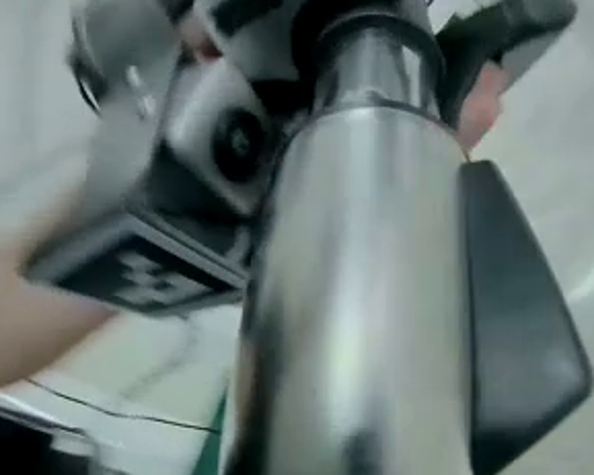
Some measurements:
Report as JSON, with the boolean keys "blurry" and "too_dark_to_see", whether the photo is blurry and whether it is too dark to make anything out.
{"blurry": true, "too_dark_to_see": false}

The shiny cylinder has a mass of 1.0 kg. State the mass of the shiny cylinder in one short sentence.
The shiny cylinder has a mass of 1.0 kg.

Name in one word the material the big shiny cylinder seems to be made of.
Metal

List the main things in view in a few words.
Shiny cylinder, dark angular part, patterned marker, bare arm

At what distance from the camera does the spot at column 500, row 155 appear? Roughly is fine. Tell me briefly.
Close to 0.93 meters.

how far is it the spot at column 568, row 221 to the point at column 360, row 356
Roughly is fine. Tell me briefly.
Best guess: 0.73 meters.

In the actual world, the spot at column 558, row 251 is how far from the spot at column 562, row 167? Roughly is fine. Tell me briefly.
Somewhere around 0.25 meters.

